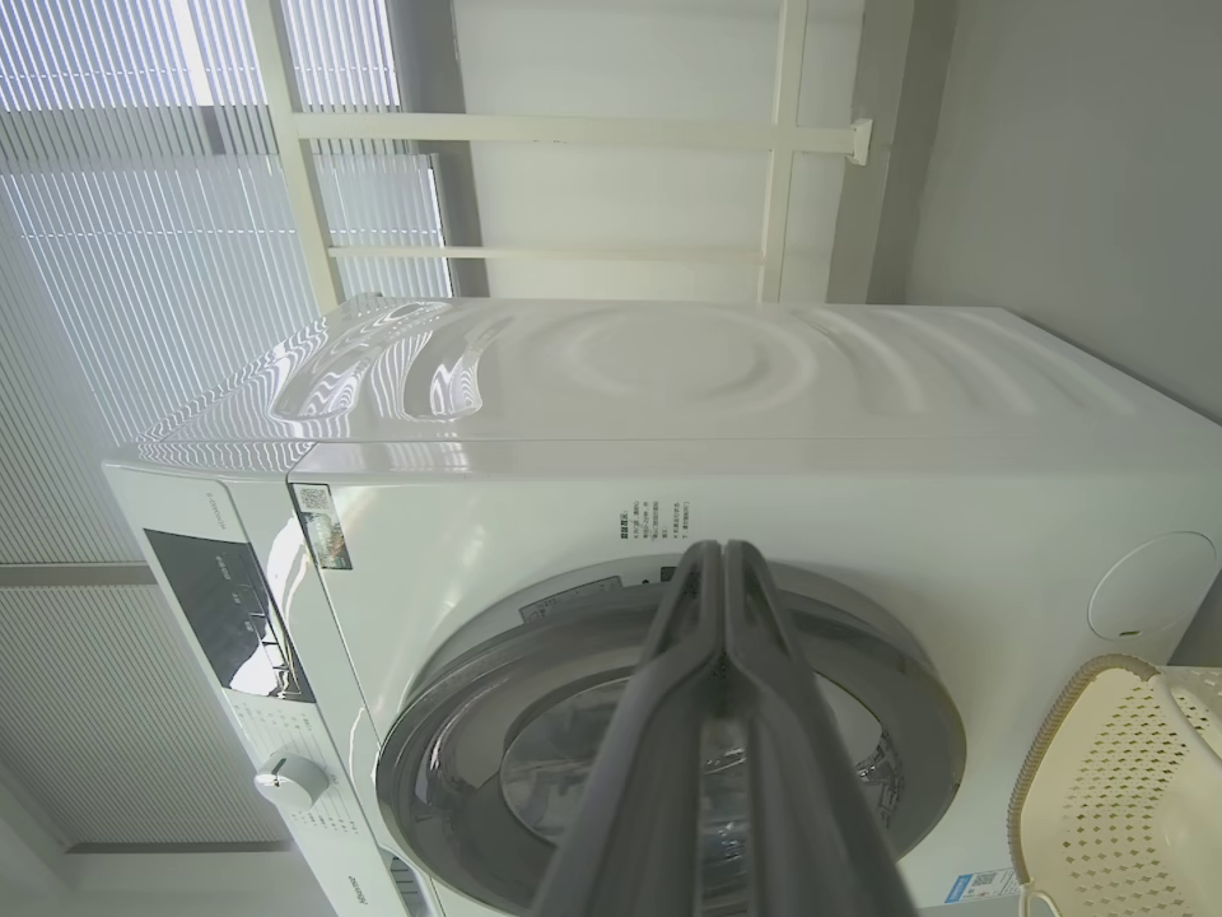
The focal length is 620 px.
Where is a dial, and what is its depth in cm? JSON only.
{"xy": [288, 780], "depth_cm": 52.0}
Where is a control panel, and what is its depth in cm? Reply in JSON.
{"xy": [231, 613], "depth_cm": 44.8}
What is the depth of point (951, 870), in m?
0.702
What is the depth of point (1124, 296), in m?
0.629
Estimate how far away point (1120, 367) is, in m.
0.637
